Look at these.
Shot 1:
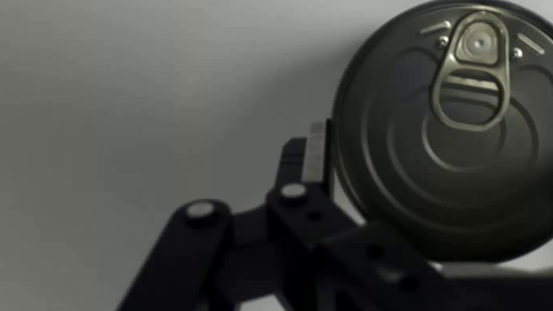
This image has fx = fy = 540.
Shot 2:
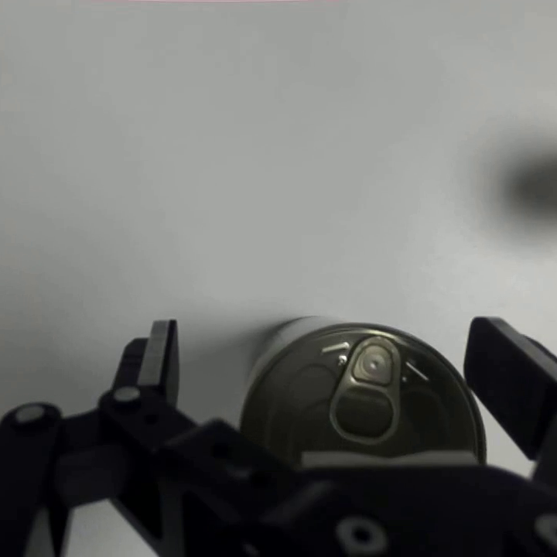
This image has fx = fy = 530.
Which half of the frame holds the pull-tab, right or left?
right
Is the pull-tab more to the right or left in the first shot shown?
right
